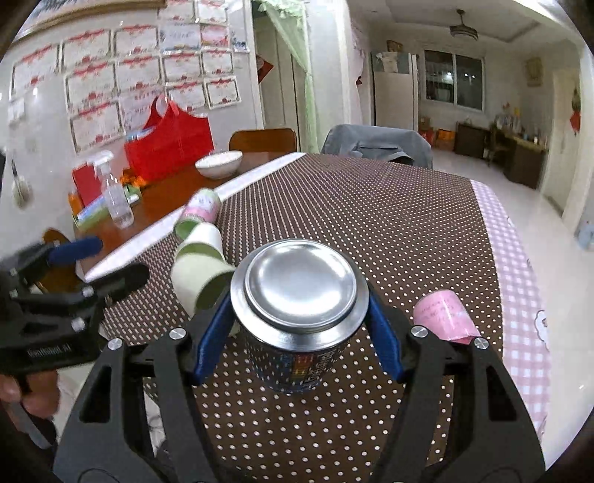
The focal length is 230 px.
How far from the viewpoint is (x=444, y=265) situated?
293 millimetres

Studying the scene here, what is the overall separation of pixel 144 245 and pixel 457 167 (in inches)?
150.79

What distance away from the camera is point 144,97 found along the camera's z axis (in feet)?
2.626

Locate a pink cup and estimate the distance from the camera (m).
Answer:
(445,316), 0.168 m

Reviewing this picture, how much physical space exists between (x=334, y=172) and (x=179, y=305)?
0.523 m

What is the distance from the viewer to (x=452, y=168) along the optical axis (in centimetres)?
277.6

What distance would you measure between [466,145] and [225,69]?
4302 millimetres

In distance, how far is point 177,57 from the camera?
0.857m

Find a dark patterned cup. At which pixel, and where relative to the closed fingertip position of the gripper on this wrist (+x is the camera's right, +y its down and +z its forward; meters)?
(297, 327), offset (-0.001, 0.000, -0.049)

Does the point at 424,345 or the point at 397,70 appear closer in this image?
the point at 424,345

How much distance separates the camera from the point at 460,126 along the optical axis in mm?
3209

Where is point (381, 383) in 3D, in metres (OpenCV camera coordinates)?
(0.080, 0.147, 0.172)

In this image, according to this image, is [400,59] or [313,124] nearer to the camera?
[313,124]

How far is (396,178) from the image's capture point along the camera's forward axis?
0.587 meters

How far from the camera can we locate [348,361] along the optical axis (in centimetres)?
19.9

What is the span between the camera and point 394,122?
10.573 ft

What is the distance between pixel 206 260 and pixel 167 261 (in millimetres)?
182

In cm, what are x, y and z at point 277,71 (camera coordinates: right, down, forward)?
(-22.0, -169.5, 203.6)

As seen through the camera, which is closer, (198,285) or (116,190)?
(198,285)
